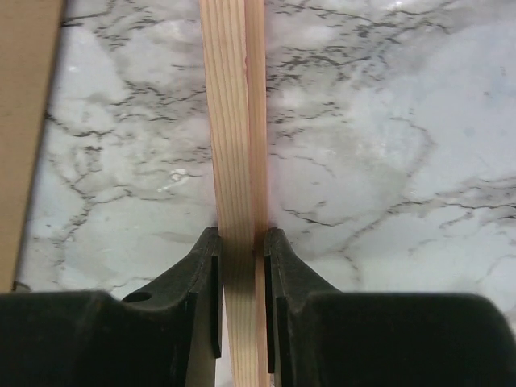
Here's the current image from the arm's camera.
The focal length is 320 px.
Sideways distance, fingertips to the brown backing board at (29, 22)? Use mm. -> 77 mm to the left
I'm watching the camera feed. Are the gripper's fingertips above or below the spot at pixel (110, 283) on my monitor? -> above
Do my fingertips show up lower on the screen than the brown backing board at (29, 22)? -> yes
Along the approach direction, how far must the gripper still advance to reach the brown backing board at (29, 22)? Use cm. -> 4.1 cm
